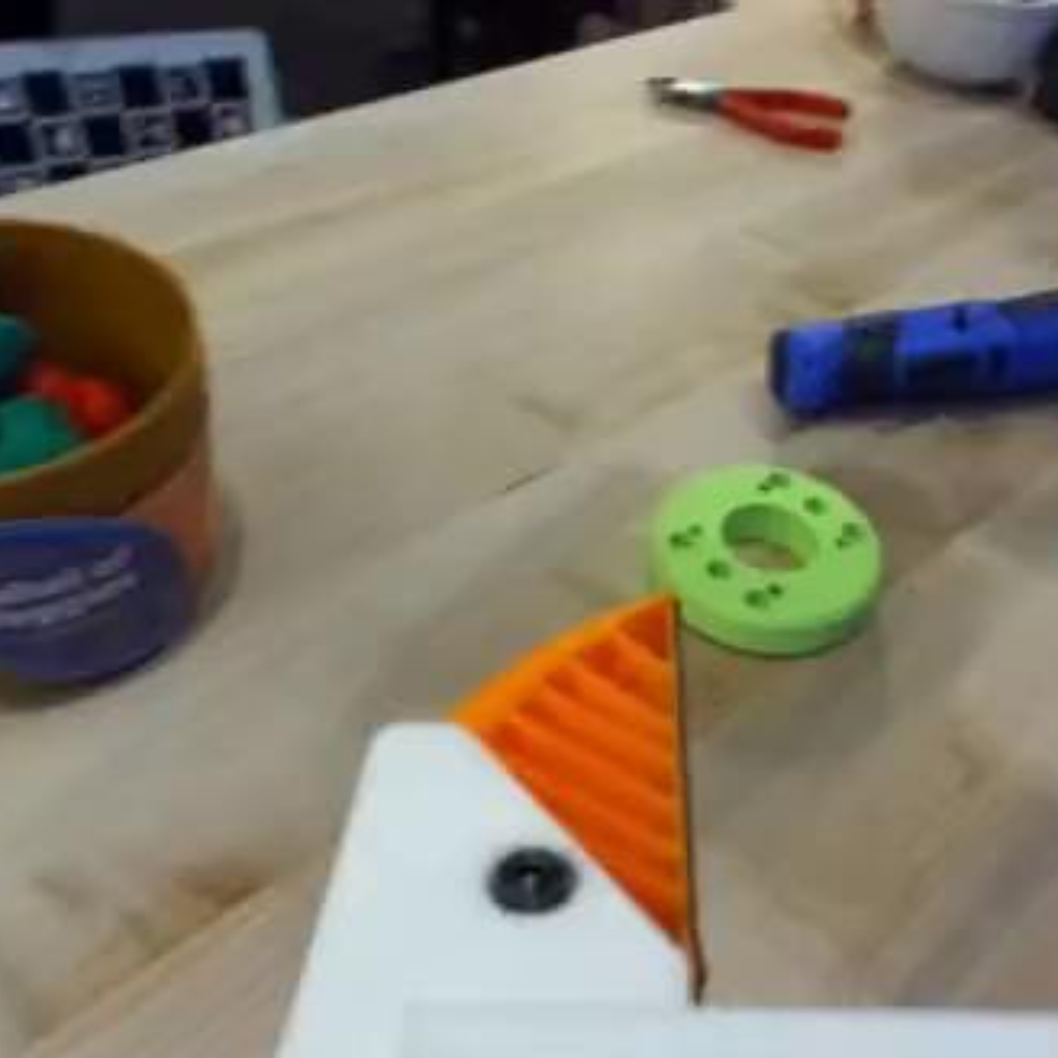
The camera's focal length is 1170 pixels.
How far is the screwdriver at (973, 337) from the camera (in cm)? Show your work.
True size ≈ 4.4 cm
Edges: (968, 301), (981, 397)
Size in pixels = √((981 - 968)² + (397 - 301)²) = 97 px
Distance = focal length · true size / size in pixels = 1170 · 4.4 / 97 = 53.1 cm
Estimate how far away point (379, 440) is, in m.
0.488
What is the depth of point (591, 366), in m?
0.545
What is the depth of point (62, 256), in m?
0.396
